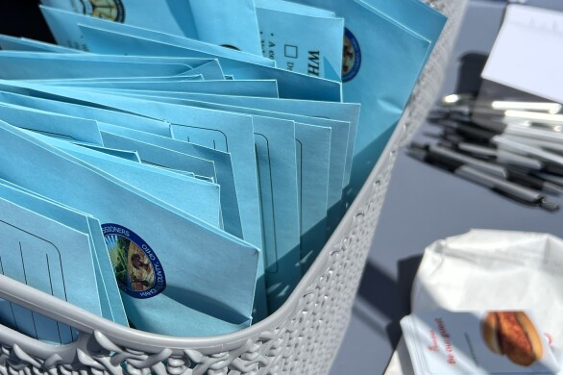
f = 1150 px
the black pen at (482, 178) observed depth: 914 mm
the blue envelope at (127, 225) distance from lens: 602 mm
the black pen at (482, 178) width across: 10 mm
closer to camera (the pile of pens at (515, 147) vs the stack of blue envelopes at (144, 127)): the stack of blue envelopes
